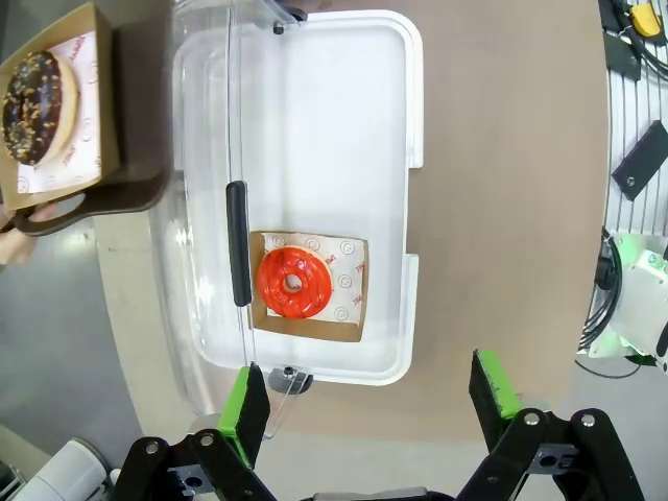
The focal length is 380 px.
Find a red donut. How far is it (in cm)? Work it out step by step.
Pixel: (305, 302)
Endpoints: (293, 246), (293, 318)
Span in the image = 318 - 246 = 72 px
Actual span: about 8.9 cm
Distance from the camera = focal length * actual span / span in the image = 380 * 8.9 / 72 = 47.0 cm
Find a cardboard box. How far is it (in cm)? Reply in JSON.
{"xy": [318, 329], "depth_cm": 47.4}
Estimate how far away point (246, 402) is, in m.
0.118
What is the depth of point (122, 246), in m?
0.546
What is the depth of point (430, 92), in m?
0.395
